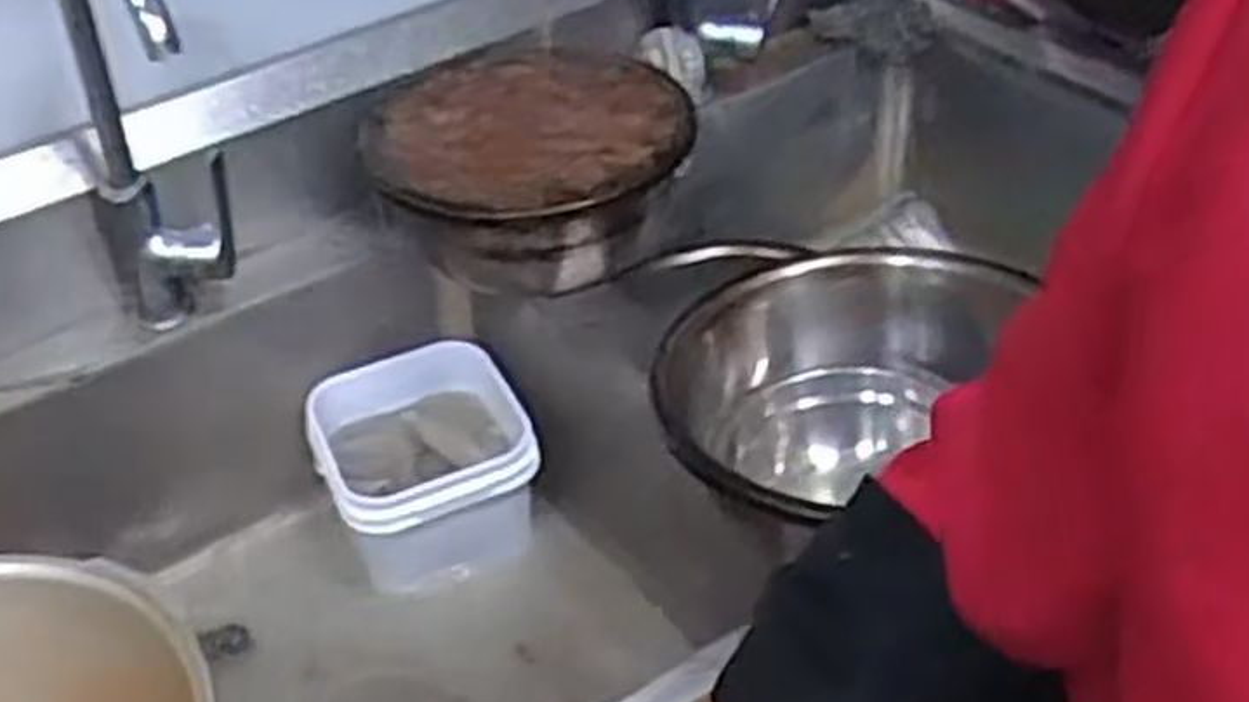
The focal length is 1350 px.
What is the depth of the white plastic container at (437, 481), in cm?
121.2
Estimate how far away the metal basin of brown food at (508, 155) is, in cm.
114.3
